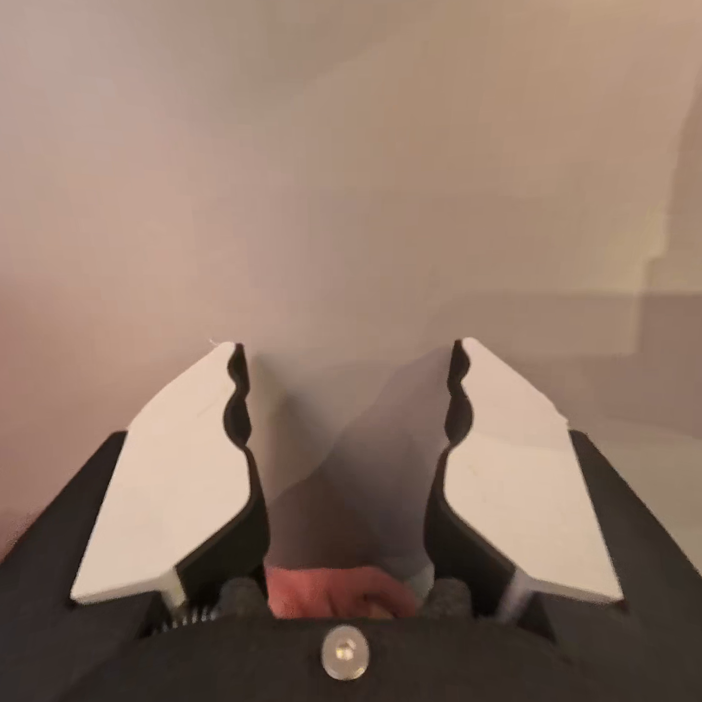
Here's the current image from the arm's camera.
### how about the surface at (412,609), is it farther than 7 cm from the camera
yes

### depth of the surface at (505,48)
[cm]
roughly 16.3 cm

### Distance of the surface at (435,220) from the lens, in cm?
roughly 15.3 cm

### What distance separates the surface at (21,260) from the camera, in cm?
roughly 16.4 cm

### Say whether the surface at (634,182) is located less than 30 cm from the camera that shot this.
yes

